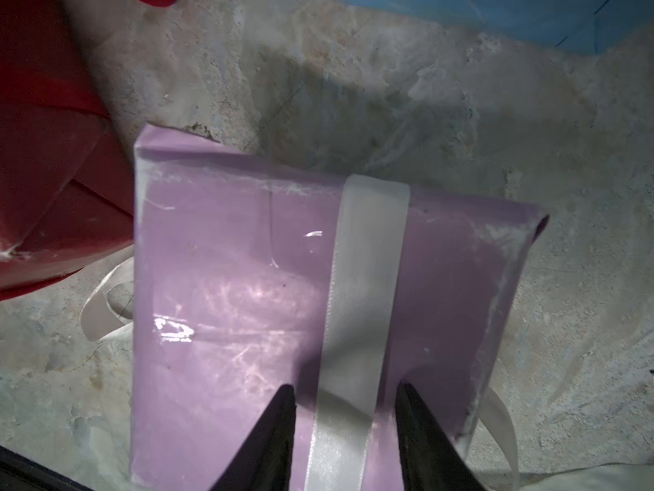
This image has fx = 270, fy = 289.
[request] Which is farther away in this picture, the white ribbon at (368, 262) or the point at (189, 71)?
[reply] The point at (189, 71).
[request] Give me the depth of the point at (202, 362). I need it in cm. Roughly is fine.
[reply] Approximately 11 centimeters.
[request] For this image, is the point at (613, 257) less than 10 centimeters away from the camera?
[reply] No.
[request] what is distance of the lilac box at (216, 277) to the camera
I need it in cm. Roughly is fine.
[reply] Approximately 10 centimeters.
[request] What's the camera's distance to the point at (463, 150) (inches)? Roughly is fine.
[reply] Approximately 6 inches.
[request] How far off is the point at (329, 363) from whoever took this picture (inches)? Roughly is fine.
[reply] Approximately 4 inches.
